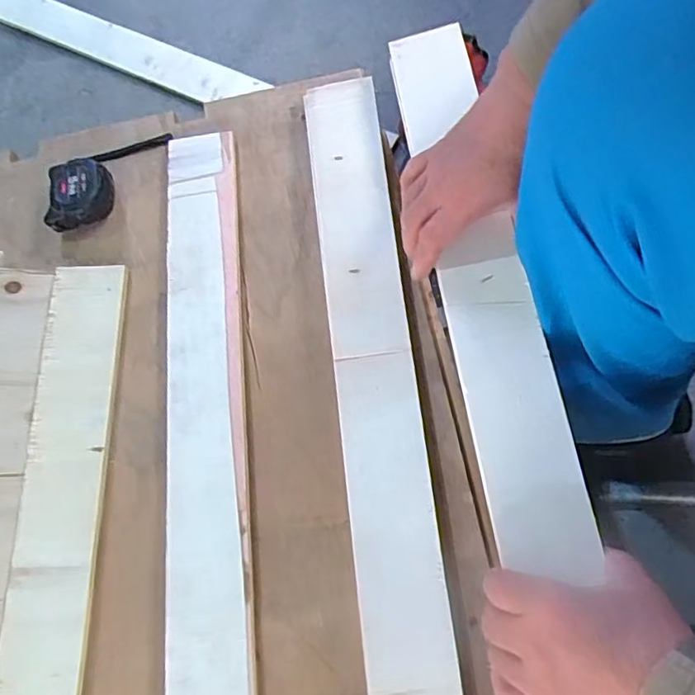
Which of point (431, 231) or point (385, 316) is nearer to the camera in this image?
point (431, 231)

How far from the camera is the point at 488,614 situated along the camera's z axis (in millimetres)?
388

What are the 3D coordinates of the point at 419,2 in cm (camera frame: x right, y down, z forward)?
(11.3, -54.2, 90.9)

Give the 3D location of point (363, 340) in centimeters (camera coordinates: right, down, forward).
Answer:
(1.4, -0.6, 51.8)

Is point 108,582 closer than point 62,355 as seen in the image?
Yes

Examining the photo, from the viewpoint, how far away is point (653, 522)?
0.656 metres

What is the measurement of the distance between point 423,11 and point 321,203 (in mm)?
521

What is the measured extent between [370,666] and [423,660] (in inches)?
1.57

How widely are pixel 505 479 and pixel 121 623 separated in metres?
0.348

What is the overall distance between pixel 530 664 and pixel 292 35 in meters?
0.903

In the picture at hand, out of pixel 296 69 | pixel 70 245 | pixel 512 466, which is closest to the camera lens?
pixel 512 466

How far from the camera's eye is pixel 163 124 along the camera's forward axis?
63.3cm

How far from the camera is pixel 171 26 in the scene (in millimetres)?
892

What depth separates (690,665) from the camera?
0.300m

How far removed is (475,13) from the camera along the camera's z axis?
0.919 m

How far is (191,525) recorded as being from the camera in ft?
1.604

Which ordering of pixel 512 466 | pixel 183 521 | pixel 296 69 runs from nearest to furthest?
pixel 512 466 < pixel 183 521 < pixel 296 69

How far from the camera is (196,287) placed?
56.7 centimetres

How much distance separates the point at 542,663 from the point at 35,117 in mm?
961

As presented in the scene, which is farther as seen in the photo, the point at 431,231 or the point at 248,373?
the point at 248,373

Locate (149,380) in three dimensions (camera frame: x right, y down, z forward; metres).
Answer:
(-0.190, 0.031, 0.558)

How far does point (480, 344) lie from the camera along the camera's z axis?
1.521 ft

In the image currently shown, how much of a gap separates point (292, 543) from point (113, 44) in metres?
0.815
